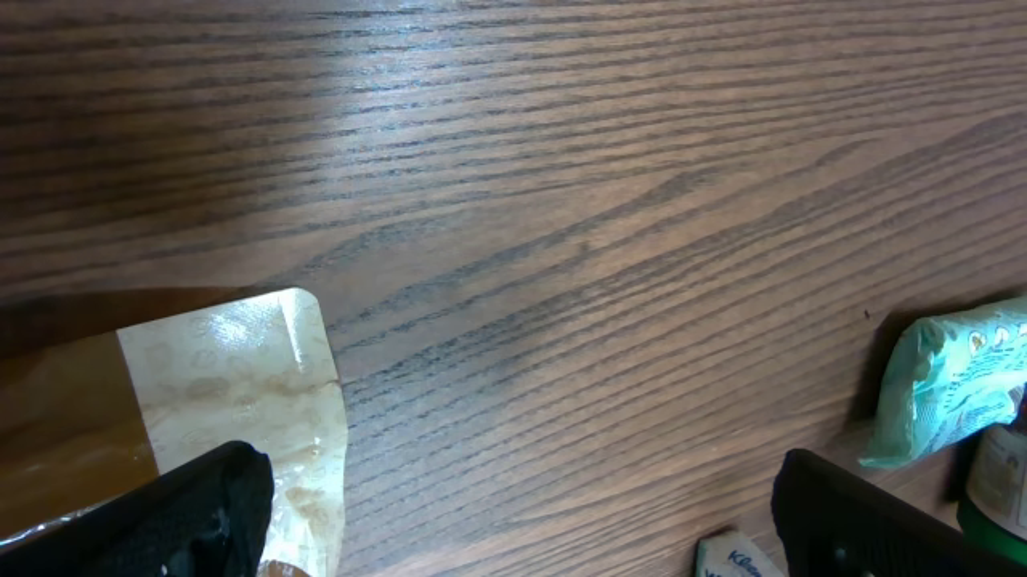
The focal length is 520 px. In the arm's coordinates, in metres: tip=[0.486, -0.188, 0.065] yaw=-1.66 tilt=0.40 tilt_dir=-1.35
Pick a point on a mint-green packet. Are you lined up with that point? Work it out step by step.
Mint-green packet: at (957, 366)
Going straight down, the gripper lands at: (425, 330)
Error right in the image: about 0.228 m
Error up in the image: about -0.042 m
Image right, in the arm's axes = (cos(yaw), sin(yaw)) = (cos(-1.66), sin(-1.66)) = (-0.089, -0.996)
Image up, in the arm's axes = (-sin(yaw), cos(yaw)) = (0.996, -0.089)
Move = error right * image right + error up * image up = 0.228 * (-0.089, -0.996) + (-0.042) * (0.996, -0.089) = (-0.062, -0.223) m
New position = tip + move = (0.486, -0.188) + (-0.062, -0.223) = (0.424, -0.411) m
Distance to move = sqrt((-0.062)^2 + (-0.223)^2) = 0.231 m
Lined up (within 0.02 m)? 0.231 >= 0.02, so no
